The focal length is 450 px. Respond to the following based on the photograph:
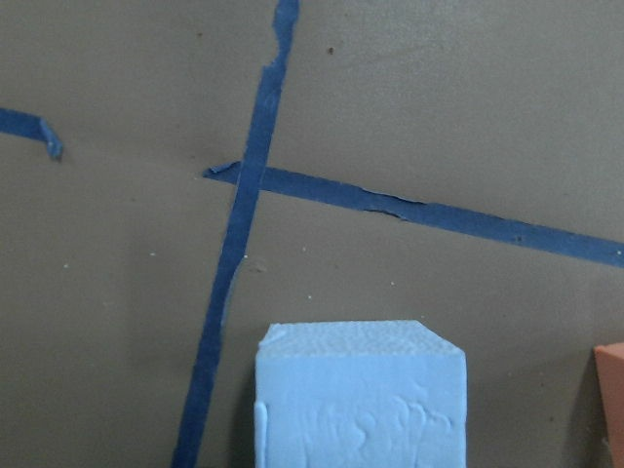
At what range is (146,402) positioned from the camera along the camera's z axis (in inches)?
7.19

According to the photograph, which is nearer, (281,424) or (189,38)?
(281,424)

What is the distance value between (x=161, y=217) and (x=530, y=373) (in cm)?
16.4

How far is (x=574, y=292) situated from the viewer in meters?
0.184

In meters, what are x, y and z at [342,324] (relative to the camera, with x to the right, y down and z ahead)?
(0.012, 0.036, 0.179)

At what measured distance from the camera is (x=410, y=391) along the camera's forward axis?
126 mm

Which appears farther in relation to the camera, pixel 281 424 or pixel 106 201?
pixel 106 201

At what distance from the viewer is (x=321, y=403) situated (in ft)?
0.411

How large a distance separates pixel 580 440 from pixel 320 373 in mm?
130

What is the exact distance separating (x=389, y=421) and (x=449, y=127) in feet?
0.388

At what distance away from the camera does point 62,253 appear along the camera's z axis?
18.4cm

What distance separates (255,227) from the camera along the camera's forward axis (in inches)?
7.25

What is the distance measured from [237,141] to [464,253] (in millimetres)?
104

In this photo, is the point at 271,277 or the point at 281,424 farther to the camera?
the point at 271,277

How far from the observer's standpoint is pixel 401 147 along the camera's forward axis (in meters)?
0.185

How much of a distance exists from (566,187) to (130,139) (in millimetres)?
180

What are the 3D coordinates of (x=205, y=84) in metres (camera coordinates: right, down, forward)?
(-0.044, -0.061, 0.185)

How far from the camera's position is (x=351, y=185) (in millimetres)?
184

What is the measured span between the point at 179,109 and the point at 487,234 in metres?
0.136

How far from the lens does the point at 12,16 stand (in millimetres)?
186

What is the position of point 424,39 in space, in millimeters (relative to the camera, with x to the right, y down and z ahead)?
(46, -80, 186)
